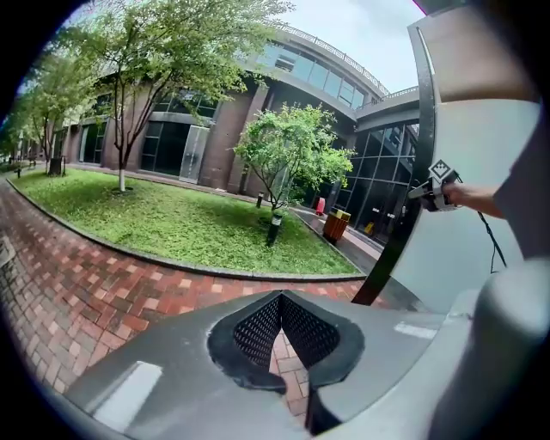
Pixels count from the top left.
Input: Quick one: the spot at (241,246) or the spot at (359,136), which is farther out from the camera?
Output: the spot at (359,136)
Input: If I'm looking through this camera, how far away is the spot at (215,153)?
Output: 4.82 m
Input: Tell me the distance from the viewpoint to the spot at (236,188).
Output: 5.28 m
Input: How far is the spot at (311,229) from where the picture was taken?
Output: 3.51 m
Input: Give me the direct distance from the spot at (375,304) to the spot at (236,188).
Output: 5.59 m
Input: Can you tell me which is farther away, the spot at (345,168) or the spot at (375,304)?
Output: the spot at (345,168)
